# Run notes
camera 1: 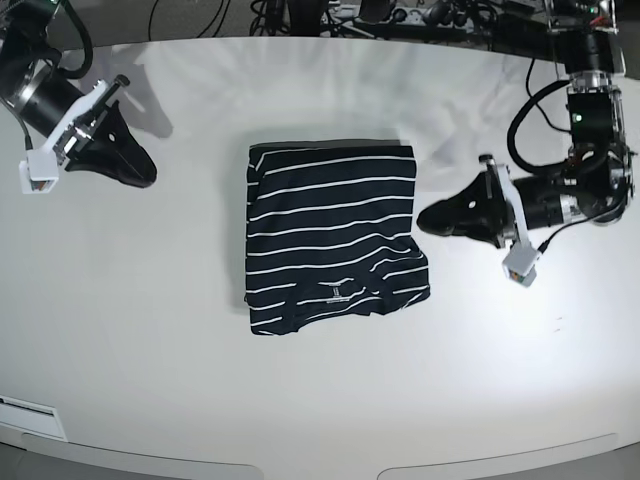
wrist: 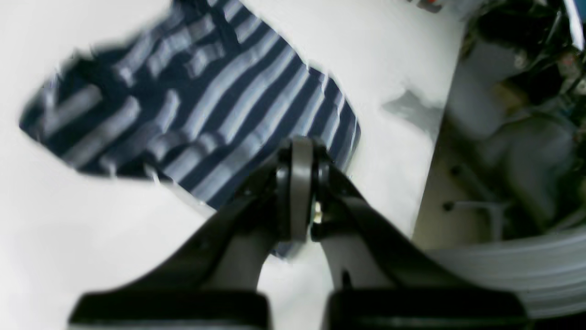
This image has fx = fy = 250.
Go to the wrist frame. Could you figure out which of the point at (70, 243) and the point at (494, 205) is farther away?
the point at (494, 205)

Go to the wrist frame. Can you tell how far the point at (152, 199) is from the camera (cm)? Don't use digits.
twenty-four centimetres

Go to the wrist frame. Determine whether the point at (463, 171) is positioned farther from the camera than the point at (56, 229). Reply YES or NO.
YES

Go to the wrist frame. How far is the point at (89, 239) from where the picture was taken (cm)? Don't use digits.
twenty centimetres

